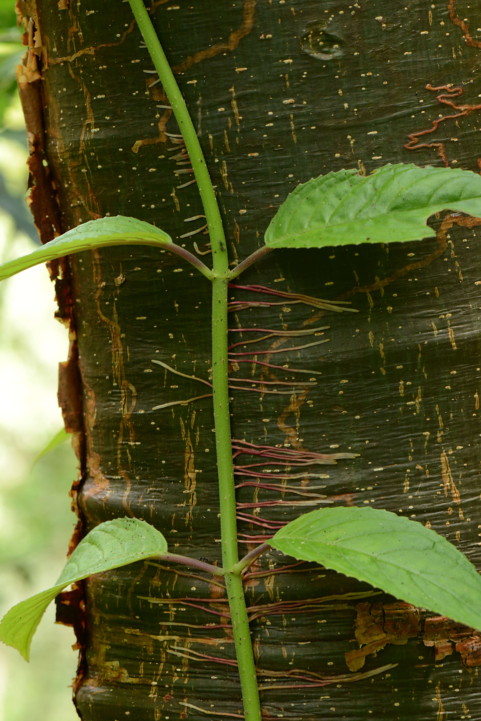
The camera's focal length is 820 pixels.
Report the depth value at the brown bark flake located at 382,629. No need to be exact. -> The depth is 32 cm.
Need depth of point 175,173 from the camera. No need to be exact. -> Maybe 33 cm.
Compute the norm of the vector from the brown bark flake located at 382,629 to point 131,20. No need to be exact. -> I get 26 cm.
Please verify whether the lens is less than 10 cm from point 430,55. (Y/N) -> N
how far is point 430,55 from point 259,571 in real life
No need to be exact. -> About 21 cm apart.
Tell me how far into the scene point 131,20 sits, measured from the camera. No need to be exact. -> Depth: 33 cm.
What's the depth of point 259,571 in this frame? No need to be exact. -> 32 cm, roughly.
